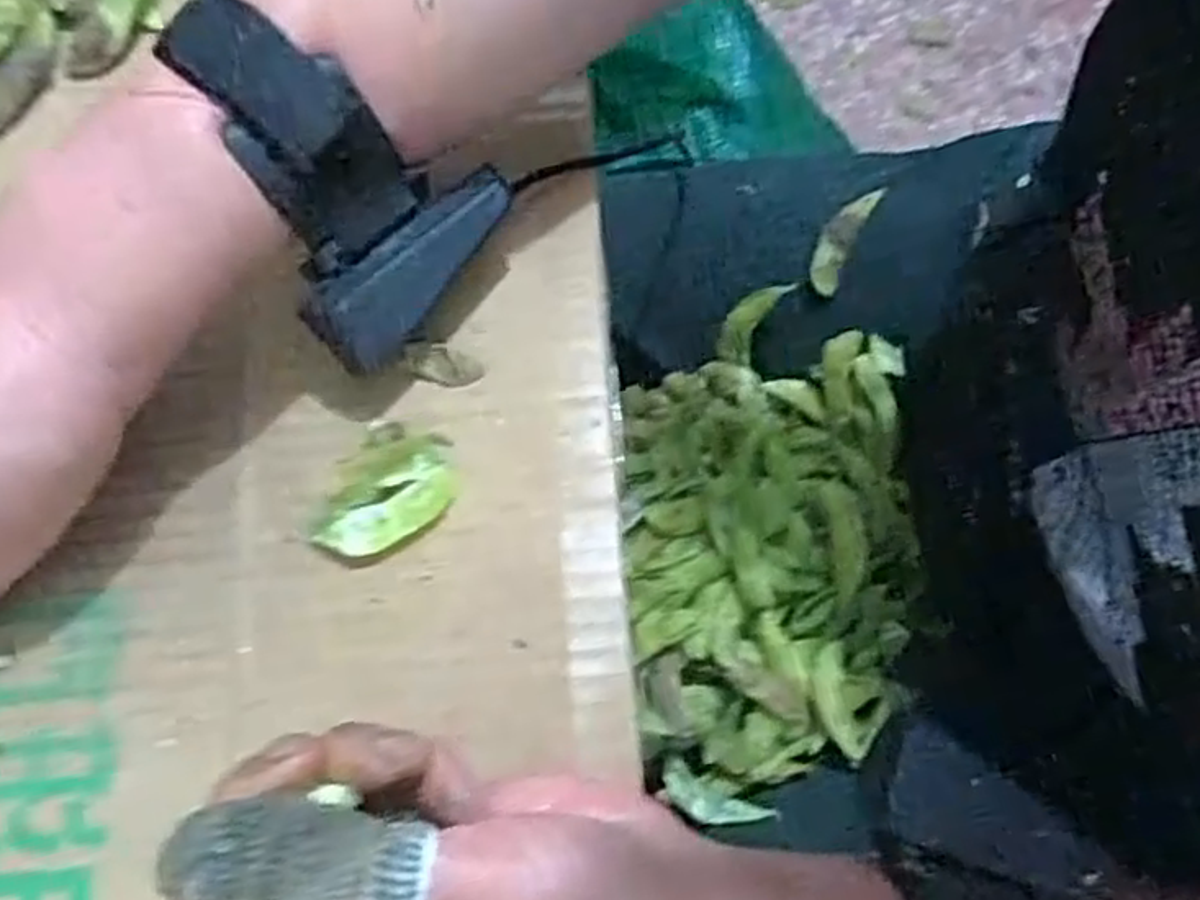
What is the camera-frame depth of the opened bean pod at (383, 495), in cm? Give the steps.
Edge pixels: (327, 497), (458, 497)
Actual size across the line of sight ≈ 4.0 cm
Apparent size = 458 - 327 = 131 px
Focal length ≈ 1080 px
Depth = focal length · actual size / apparent size = 1080 · 4.0 / 131 = 33.0 cm
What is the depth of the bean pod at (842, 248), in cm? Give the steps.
Edge pixels: (877, 188), (823, 298)
Actual size across the line of sight ≈ 6.3 cm
Apparent size = √((877 - 823)² + (298 - 188)²) = 123 px
Depth = focal length · actual size / apparent size = 1080 · 6.3 / 123 = 55.3 cm
